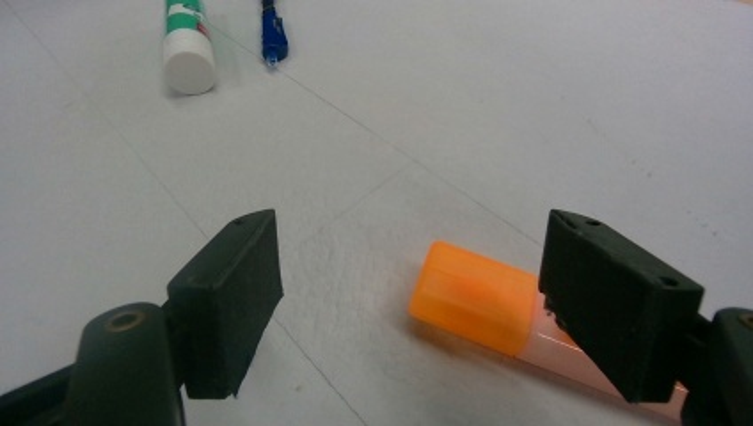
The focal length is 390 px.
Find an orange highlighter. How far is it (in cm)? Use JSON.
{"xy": [476, 297], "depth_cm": 11.9}
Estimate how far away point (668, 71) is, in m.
0.232
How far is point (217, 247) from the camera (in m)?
0.077
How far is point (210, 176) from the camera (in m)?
0.176
